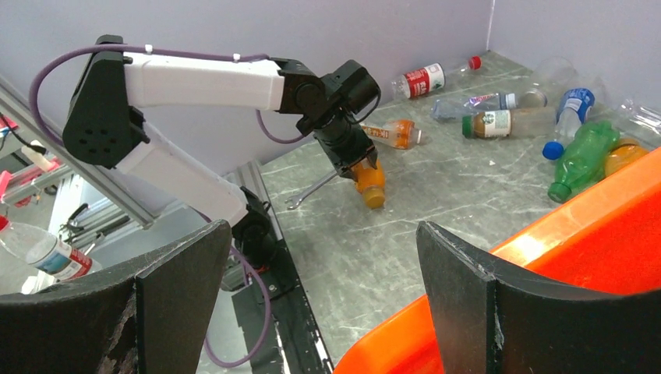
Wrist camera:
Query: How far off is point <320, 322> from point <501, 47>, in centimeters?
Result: roughly 82.3 centimeters
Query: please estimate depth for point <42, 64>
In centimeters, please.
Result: Approximately 57.5 centimeters.
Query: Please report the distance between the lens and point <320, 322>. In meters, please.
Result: The camera is 0.550 meters from point <320, 322>.
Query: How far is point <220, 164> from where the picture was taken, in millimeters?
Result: About 837 millimeters.
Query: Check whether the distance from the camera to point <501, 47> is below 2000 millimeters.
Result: yes
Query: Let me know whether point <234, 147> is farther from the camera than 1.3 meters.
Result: no
